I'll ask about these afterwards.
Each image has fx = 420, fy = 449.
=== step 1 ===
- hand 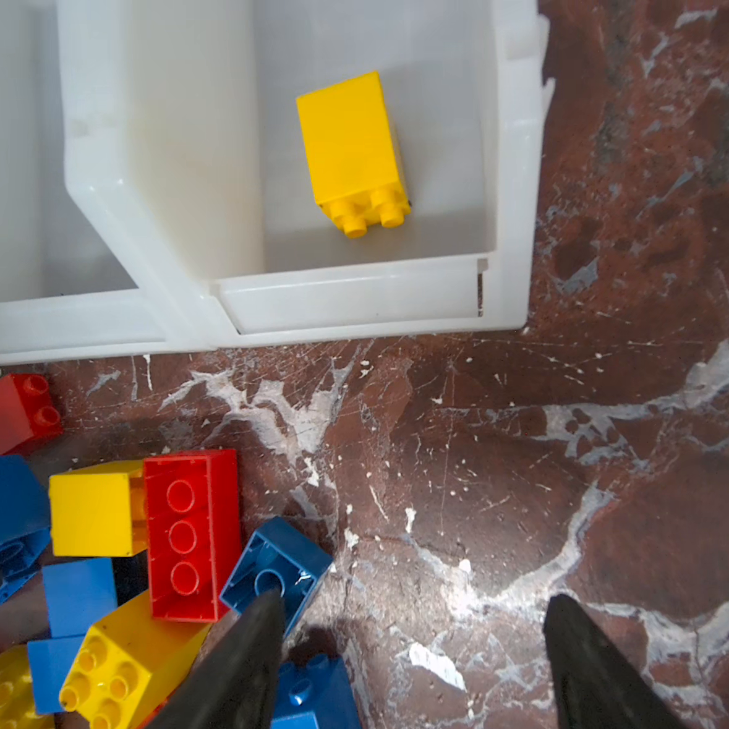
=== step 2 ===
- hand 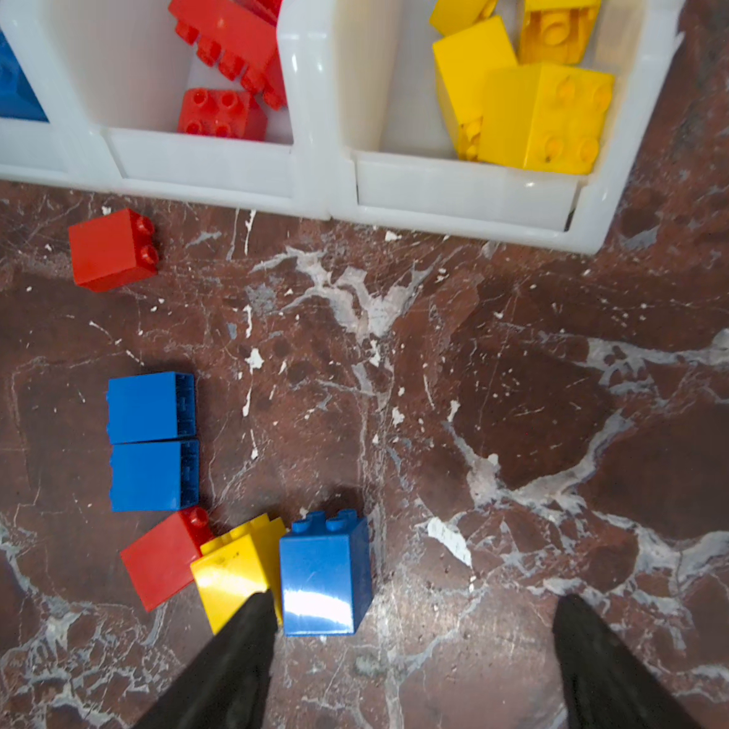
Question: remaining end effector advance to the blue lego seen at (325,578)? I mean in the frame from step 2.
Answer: about 6.1 centimeters

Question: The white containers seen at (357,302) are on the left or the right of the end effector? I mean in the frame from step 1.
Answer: left

